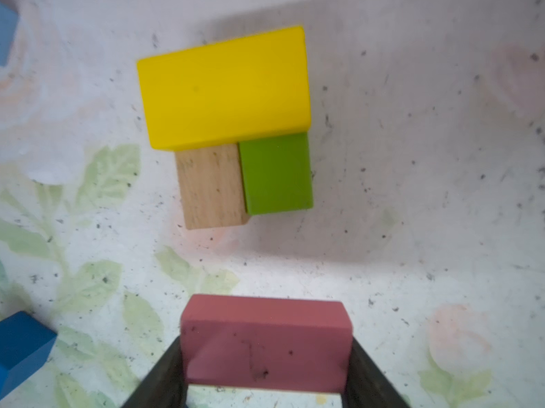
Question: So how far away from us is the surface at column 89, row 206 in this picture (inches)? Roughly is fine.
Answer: 5

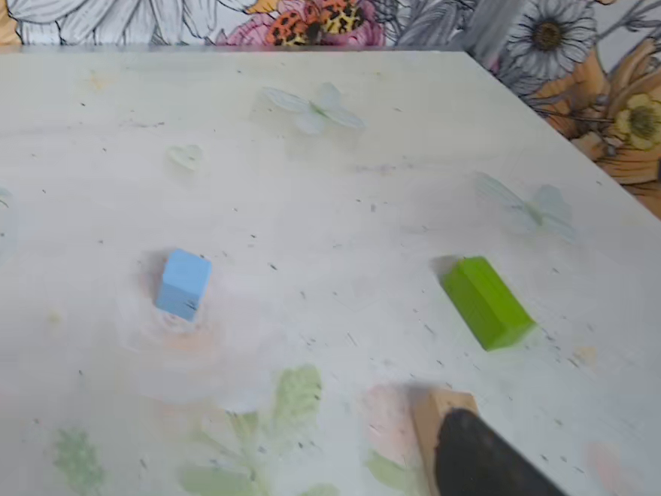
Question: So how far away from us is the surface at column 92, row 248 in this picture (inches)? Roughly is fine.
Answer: 14

